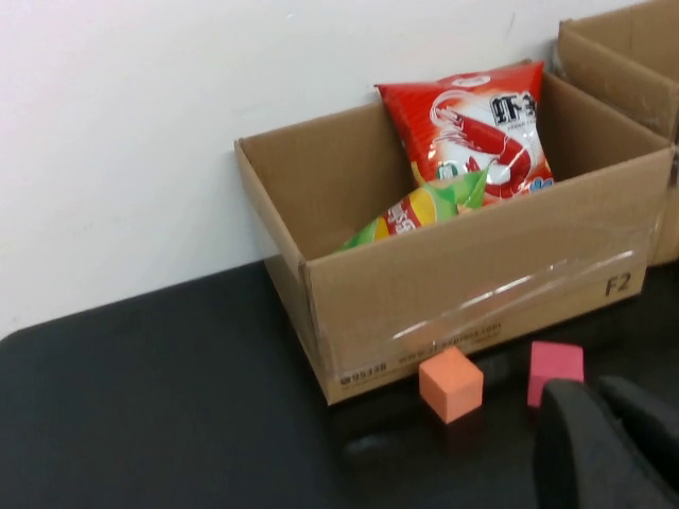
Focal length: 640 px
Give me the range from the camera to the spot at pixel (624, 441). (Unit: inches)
The depth is 3.5 in.
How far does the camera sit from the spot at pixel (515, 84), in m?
It's about 0.611 m away.
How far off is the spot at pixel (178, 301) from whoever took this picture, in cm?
I'd estimate 66.0 cm.
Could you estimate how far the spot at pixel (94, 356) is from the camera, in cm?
That's 60.7 cm.
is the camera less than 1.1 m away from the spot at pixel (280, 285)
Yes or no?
Yes
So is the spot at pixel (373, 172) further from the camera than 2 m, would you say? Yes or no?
No
